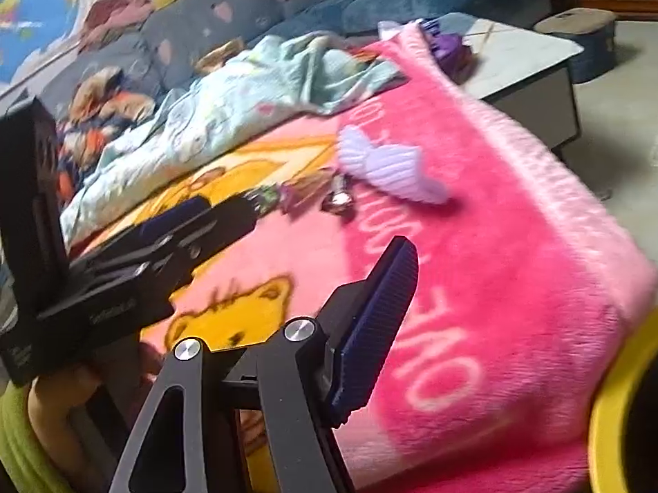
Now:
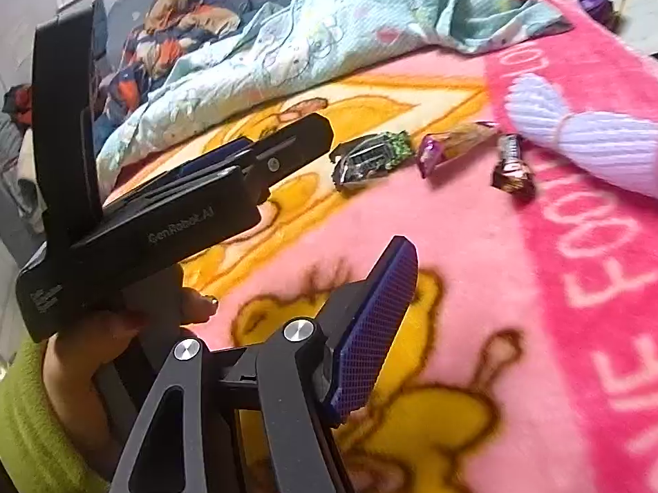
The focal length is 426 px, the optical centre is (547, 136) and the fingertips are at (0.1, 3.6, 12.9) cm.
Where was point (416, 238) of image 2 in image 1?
[279, 256]
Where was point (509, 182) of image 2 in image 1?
[332, 207]
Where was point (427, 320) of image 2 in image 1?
[282, 308]
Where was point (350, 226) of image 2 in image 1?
[238, 256]
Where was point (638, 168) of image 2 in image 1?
[406, 182]
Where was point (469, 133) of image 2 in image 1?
[314, 177]
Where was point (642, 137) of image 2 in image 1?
[405, 158]
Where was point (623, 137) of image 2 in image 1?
[395, 160]
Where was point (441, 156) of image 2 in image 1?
[295, 196]
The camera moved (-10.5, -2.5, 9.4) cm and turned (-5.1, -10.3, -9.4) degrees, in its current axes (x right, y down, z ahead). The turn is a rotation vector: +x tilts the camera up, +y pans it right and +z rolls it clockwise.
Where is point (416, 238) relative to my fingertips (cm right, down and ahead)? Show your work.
In image 1: (279, 256)
Lens distortion: too large to triangulate
Estimated depth ≈ 26.4 cm
Right of the camera ≈ -8.6 cm
Down from the camera ≈ 6.7 cm
From the fingertips = (right, down, depth) − fingertips = (-8.6, 6.7, 26.4) − (0.1, 3.6, 12.9) = (-8.7, 3.1, 13.5) cm
Would closing now pinch that exact spot? no
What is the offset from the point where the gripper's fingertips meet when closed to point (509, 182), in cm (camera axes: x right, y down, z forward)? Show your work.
In image 1: (332, 207)
Lens distortion: too large to triangulate
Estimated depth ≈ 27.5 cm
Right of the camera = (x − centre x) × depth / focal length = (509 − 547) × 27.5 / 426 = -2.5 cm
Down from the camera = (y − centre y) × depth / focal length = (182 − 136) × 27.5 / 426 = 3.0 cm
From the fingertips = (right, down, depth) − fingertips = (-2.5, 3.0, 27.5) − (0.1, 3.6, 12.9) = (-2.6, -0.6, 14.6) cm
Would closing now pinch that exact spot? no
